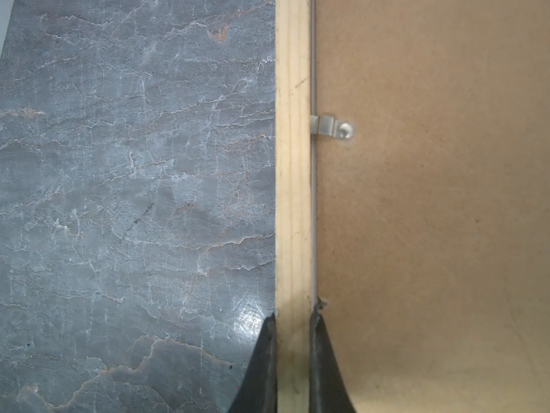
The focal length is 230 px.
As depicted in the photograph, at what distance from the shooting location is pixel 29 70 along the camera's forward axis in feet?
0.922

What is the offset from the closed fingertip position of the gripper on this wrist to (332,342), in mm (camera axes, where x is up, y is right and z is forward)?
(-36, 32, 57)

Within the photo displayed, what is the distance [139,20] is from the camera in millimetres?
236

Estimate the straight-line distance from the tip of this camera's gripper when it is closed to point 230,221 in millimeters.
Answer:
123

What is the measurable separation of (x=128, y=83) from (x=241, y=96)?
0.124m

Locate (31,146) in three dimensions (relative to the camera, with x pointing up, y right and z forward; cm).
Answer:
(6.2, -26.8, 27.8)

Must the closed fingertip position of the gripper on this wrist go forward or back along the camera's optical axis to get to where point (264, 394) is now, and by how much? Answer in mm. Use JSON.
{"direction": "back", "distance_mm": 35}

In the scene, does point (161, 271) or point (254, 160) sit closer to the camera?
point (254, 160)

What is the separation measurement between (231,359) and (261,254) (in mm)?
88

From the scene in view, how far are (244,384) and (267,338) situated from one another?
0.056ft

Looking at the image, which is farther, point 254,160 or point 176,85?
point 176,85

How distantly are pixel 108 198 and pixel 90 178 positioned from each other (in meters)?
0.031

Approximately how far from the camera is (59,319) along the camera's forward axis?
263 mm

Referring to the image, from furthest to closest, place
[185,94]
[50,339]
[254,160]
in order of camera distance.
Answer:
[50,339] → [185,94] → [254,160]

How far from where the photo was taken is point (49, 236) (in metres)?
0.268

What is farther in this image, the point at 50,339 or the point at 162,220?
the point at 50,339

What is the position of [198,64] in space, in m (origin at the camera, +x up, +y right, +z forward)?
(0.122, -0.069, 0.216)

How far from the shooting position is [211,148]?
21.1 centimetres

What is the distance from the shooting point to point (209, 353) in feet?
0.692

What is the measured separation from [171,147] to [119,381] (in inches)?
8.43

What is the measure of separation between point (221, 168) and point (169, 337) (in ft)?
0.495

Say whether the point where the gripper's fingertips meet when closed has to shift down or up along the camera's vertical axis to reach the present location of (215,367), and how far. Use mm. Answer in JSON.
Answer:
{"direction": "down", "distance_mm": 82}

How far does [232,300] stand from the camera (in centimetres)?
20.5

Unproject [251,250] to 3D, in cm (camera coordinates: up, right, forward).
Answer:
(-3.4, -1.8, 19.9)

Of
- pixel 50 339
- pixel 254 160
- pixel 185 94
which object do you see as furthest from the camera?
pixel 50 339

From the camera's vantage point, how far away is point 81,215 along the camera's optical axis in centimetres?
25.6

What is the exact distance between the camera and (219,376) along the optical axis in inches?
8.18
